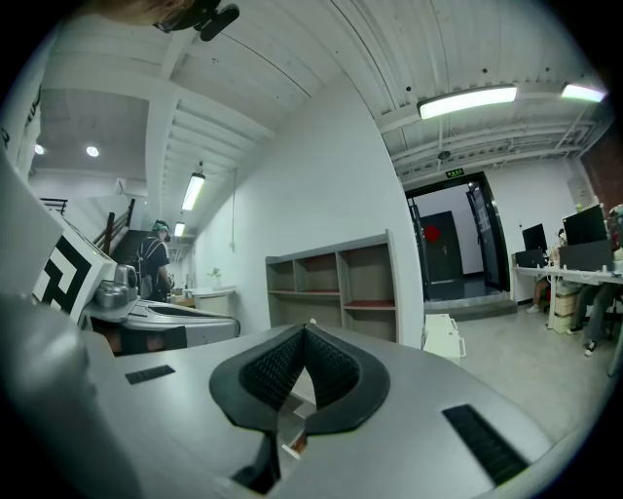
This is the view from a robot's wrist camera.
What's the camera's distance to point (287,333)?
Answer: 9.4 centimeters
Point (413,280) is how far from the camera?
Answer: 60.1 centimeters
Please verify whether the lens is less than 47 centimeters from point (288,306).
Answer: no
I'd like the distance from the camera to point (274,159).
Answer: 133.2 centimeters
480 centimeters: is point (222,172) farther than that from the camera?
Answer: no
